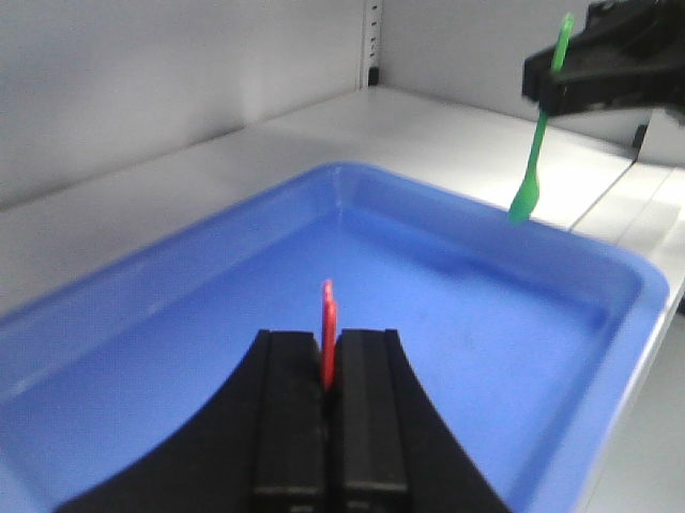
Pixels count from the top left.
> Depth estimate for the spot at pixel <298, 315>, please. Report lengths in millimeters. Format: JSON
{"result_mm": 318}
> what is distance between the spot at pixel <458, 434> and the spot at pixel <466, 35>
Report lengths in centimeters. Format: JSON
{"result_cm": 52.2}
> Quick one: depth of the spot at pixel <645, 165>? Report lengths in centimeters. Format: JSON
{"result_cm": 52.2}
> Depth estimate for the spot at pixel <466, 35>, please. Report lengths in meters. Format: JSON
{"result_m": 0.637}
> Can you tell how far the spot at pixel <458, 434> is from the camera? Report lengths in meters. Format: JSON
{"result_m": 0.247}
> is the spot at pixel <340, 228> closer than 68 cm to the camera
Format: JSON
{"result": true}
